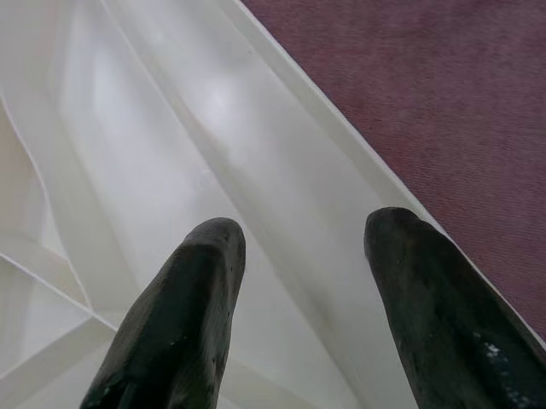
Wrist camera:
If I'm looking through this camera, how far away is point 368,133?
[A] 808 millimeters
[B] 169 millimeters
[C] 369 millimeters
B
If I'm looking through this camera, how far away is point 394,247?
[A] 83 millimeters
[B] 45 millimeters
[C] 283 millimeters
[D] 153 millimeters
A
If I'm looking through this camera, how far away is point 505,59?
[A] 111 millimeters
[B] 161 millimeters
B
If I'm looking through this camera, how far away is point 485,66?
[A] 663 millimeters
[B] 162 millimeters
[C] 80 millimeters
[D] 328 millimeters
B
